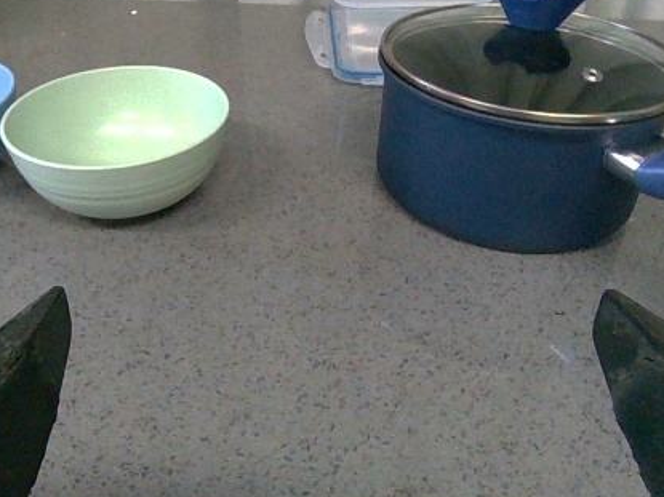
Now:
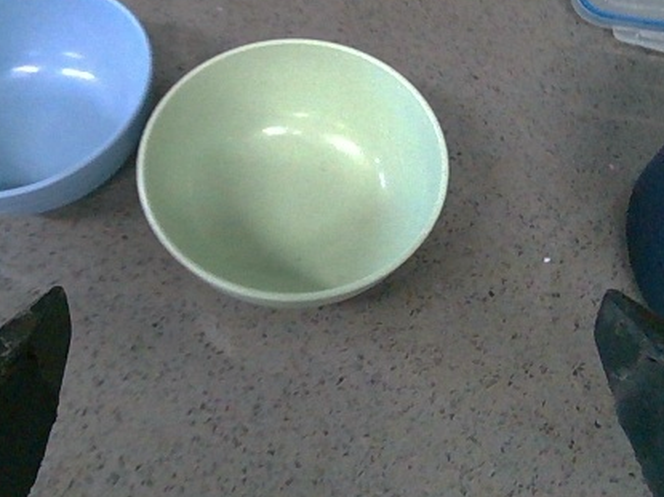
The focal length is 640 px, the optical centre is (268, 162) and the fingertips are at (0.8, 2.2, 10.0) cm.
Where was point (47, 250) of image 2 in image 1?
out of view
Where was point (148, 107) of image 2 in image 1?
[9, 102]
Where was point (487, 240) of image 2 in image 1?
[279, 187]
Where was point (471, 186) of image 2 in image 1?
[266, 162]
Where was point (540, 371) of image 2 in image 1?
[322, 246]
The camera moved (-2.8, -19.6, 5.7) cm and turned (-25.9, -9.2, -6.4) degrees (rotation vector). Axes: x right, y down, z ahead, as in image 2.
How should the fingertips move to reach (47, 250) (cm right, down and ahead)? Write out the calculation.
Match in image 1: out of view, so can't triangulate
Estimated depth ~ 31.6 cm
Right of the camera = (x - centre x) * depth / focal length = (47 - 268) * 31.6 / 640 = -10.9 cm
Down from the camera = (y - centre y) * depth / focal length = (250 - 162) * 31.6 / 640 = 4.3 cm
Offset = (right, down, depth) - fingertips = (-10.9, 4.3, 31.6) - (0.8, 2.2, 10.0) = (-11.7, 2.1, 21.6) cm
Between the fingers? no
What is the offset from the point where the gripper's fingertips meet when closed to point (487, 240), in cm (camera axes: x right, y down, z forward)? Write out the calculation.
Match in image 1: (279, 187)
Lens distortion: small
Corrected for the turn = (279, 187) rotated by (25.9, 9.2, 6.4) degrees = (405, -113)
Disparity in y = -113 - 240 = -353 px
Pixels from centre = -113 - 162 = -275 px
Depth = (focal length * move down - pixels from centre * move ahead) / disparity = (640 * (-19.6) - (-275) * 5.7) / (-353) = (-12544 - (-1567.5)) / (-353) = -10976.5 / (-353) = 31.1 cm
Right of the camera = (x - centre x) * depth / focal length = (487 - 268) * 31.1 / 640 = 10.6 cm
Down from the camera = (y - centre y) * depth / focal length = (240 - 162) * 31.1 / 640 = 3.8 cm
Offset = (right, down, depth) - fingertips = (10.6, 3.8, 31.1) - (0.8, 2.2, 10.0) = (9.8, 1.6, 21.1) cm
Between the fingers? no
